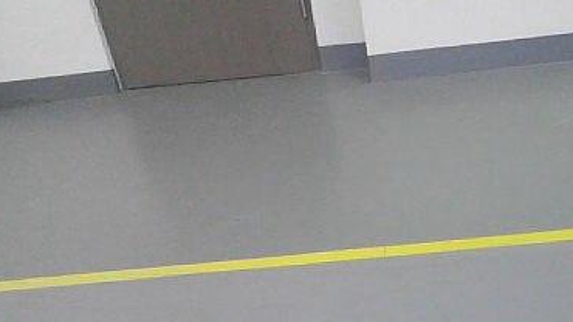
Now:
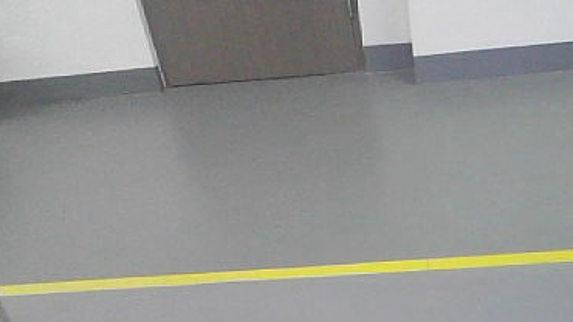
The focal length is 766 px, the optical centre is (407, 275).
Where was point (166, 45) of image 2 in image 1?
[121, 48]
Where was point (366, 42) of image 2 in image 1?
[321, 42]
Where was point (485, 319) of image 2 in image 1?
[440, 300]
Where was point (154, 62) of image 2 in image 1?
[109, 65]
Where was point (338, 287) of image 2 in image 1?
[299, 275]
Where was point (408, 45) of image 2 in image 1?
[362, 45]
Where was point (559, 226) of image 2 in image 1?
[510, 212]
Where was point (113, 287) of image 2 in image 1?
[77, 282]
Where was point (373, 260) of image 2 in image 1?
[333, 249]
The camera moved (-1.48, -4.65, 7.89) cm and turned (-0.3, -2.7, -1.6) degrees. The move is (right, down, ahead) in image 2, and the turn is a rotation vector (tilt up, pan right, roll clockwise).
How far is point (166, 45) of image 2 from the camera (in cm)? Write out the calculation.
Match in image 1: (121, 48)
Lens distortion: small
Without the rotation = (121, 48) rotated by (0.3, 2.7, 1.6) degrees = (167, 40)
Shift in y = 40 − 45 = -5 px, too small to triangulate
Estimated depth ≈ 341.5 cm
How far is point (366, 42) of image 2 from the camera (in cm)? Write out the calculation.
Match in image 1: (321, 42)
Lens distortion: small
Without the rotation = (321, 42) rotated by (0.3, 2.7, 1.6) degrees = (364, 37)
Shift in y = 37 − 42 = -5 px, too small to triangulate
Estimated depth ≈ 332.9 cm
